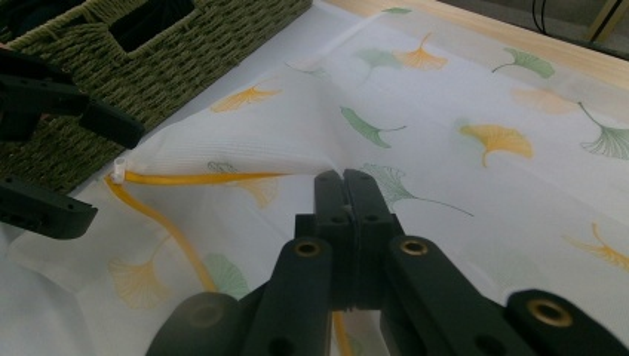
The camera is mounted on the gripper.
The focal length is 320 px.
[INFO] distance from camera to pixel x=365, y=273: 8.0 cm
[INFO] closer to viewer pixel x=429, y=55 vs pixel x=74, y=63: Pixel x=74, y=63
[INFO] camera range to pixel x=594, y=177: 24.0 cm
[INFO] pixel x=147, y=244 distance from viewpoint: 26.3 cm
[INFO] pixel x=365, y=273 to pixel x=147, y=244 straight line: 23.8 cm
